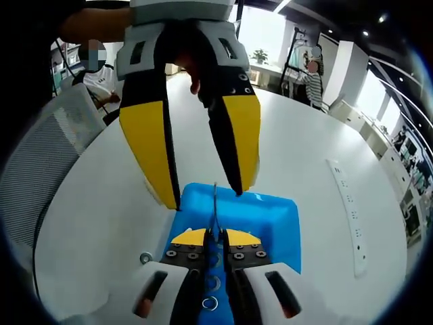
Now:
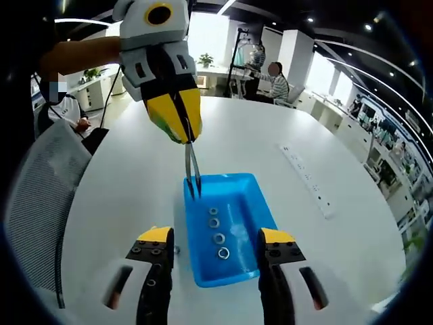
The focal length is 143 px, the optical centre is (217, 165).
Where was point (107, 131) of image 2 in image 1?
hidden
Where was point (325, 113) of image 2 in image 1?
[371, 138]
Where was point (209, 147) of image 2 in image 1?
hidden
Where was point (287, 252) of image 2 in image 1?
on the gripper
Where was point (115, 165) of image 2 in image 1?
[123, 143]
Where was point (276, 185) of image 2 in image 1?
[318, 220]
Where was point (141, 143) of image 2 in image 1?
hidden
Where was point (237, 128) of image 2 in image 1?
[285, 131]
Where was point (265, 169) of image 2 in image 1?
[310, 194]
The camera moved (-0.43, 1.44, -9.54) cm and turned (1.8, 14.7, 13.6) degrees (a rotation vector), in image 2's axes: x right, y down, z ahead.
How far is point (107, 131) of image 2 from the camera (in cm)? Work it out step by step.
Same point in image 1: hidden, so can't triangulate
Depth by eye ≈ 71.2 cm
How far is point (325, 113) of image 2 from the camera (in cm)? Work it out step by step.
Same point in image 1: (371, 138)
Lens distortion: too large to triangulate
Depth by eye ≈ 223.5 cm
